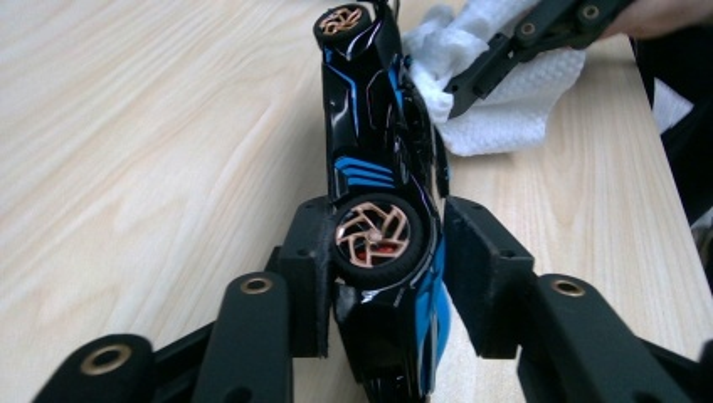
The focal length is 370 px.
From the table seen at (152, 151) to the blue-and-black toy car seen at (379, 168) it is 12.3 centimetres.
From pixel (540, 257) to pixel (241, 210) it is 13.3 centimetres.
From pixel (24, 78) to pixel (402, 346) it is 22.2 centimetres.
From pixel (236, 222) to pixel (530, 207) it is 13.8 centimetres.
